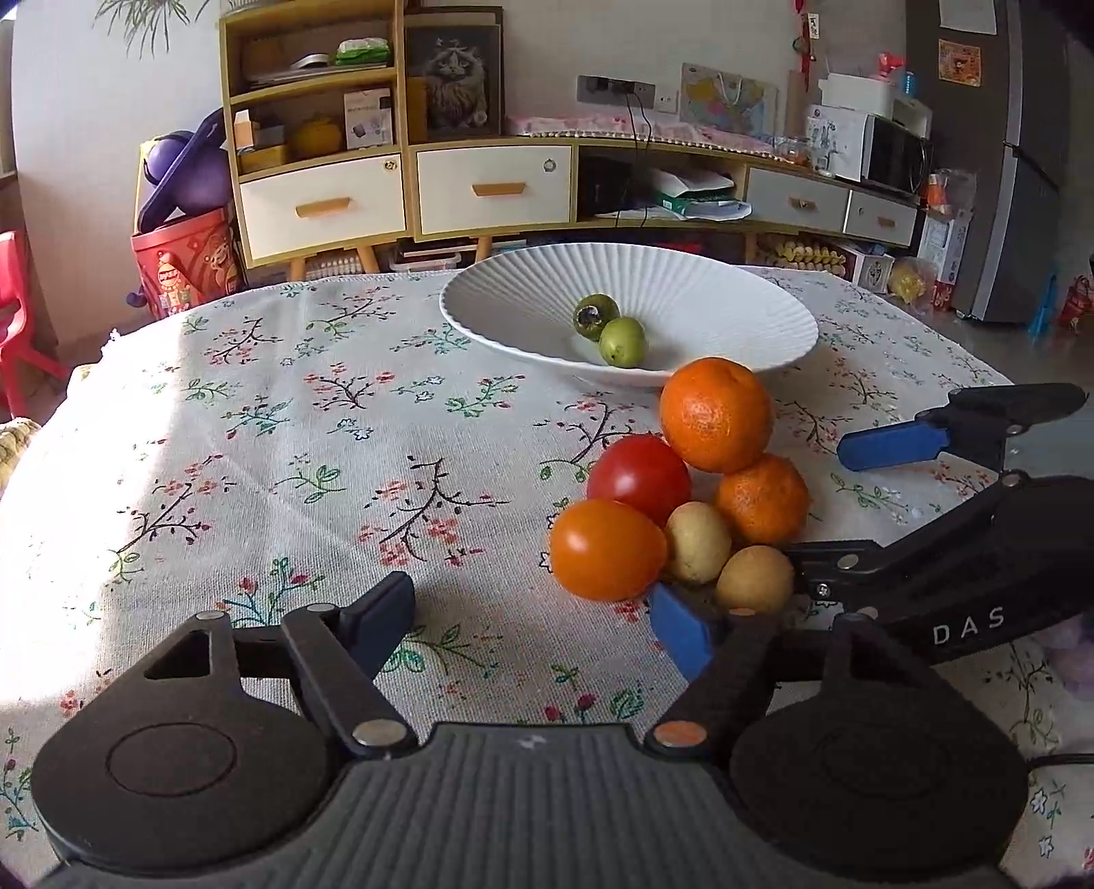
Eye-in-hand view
### For the floral cloth at (271,448) and the white ribbed bowl, whose distance to the camera is larger?
white ribbed bowl

### The orange tomato at (606,548): how wide (centimeters)?
3.6

### From where this photo was taken, how far away is the red tomato at (640,473) (centimeters)?
16.8

